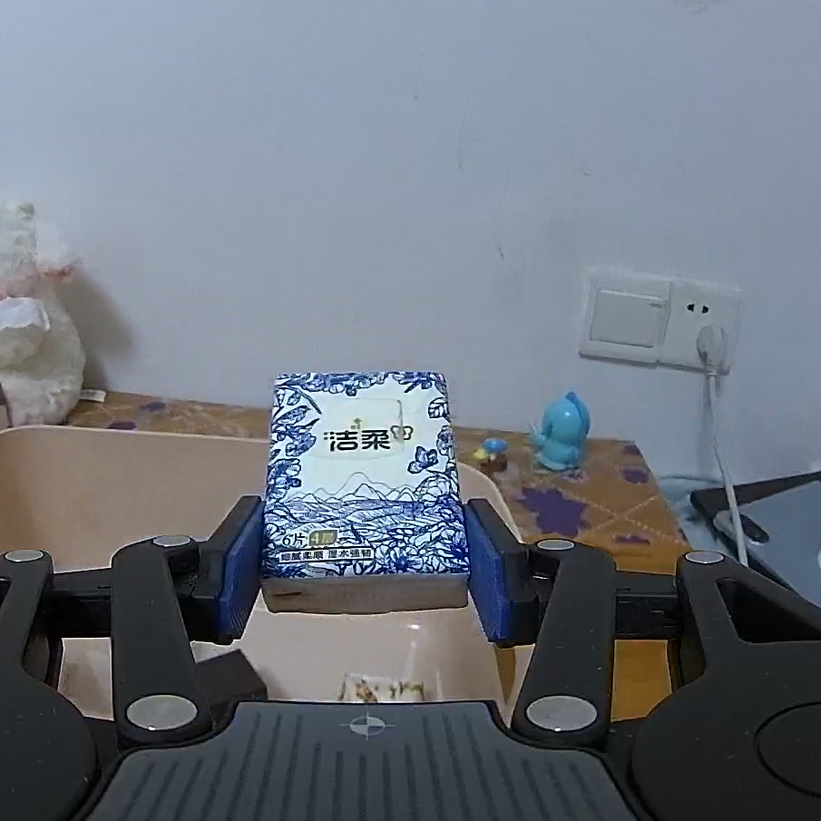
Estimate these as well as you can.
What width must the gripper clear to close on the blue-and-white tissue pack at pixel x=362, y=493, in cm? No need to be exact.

~4 centimetres.

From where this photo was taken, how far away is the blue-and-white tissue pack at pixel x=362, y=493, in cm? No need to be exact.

~14 centimetres.

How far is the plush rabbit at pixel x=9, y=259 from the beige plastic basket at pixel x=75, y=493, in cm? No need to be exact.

~31 centimetres.

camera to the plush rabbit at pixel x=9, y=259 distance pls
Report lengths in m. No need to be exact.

~0.58 metres.

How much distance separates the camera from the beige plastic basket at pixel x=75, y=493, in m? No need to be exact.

~0.38 metres.

